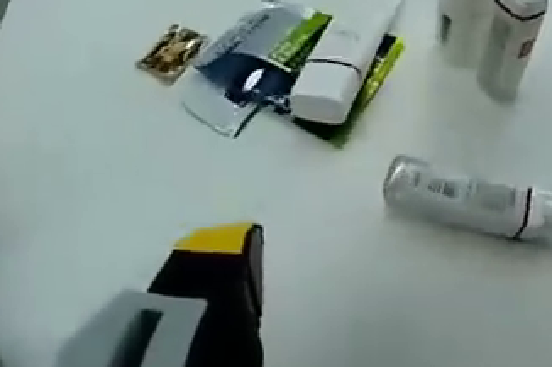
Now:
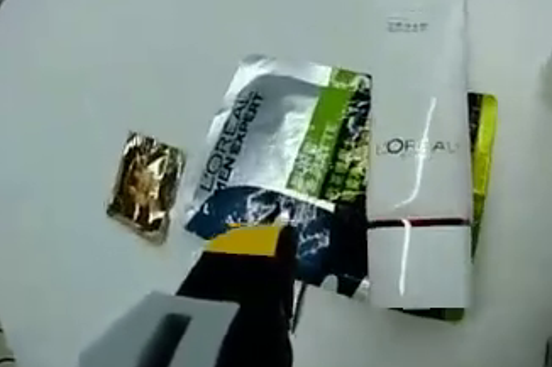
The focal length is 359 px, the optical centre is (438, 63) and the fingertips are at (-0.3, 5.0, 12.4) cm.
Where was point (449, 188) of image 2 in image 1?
[354, 53]
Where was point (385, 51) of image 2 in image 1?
[348, 3]
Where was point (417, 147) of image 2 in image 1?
[344, 36]
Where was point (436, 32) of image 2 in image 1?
[381, 2]
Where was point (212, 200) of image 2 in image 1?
[219, 59]
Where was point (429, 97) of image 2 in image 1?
[362, 28]
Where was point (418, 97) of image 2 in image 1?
[357, 26]
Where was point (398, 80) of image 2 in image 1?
[349, 18]
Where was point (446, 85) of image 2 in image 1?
[374, 21]
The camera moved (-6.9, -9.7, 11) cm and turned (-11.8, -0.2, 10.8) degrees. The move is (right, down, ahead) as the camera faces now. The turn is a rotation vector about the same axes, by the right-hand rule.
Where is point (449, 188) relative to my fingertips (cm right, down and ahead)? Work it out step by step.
Match in image 1: (354, 53)
Lens distortion: small
Without the rotation = (354, 53) rotated by (11.8, 0.2, -10.8) degrees = (346, -6)
Disparity in y = -6 - 188 = -194 px
Pixels from centre = -6 - 63 = -69 px
Depth = (focal length · move down - pixels from centre · move ahead) / disparity = (359 · (-9.7) - (-69) · 11) / (-194) = (-3482.3 - (-759)) / (-194) = -2723.3 / (-194) = 14.0 cm
Right of the camera ≈ 0.4 cm
Down from the camera ≈ 5.1 cm
Offset = (right, down, depth) - fingertips = (0.4, 5.1, 14.0) - (-0.3, 5.0, 12.4) = (0.7, 0.1, 1.6) cm
Between the fingers? no
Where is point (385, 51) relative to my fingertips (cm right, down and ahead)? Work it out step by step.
Match in image 1: (348, 3)
Lens distortion: small
Without the rotation = (348, 3) rotated by (11.8, 0.2, -10.8) degrees = (327, -57)
Disparity in y = -57 - 51 = -108 px
Pixels from centre = -57 - 63 = -120 px
Depth = (focal length · move down - pixels from centre · move ahead) / disparity = (359 · (-9.7) - (-120) · 11) / (-108) = (-3482.3 - (-1320)) / (-108) = -2162.3 / (-108) = 20.0 cm
Right of the camera = (x - centre x) · depth / focal length = (385 - 438) · 20.0 / 359 = -3.0 cm
Down from the camera = (y - centre y) · depth / focal length = (51 - 63) · 20.0 / 359 = -0.7 cm
Offset = (right, down, depth) - fingertips = (-3.0, -0.7, 20.0) - (-0.3, 5.0, 12.4) = (-2.7, -5.7, 7.6) cm
Between the fingers? no
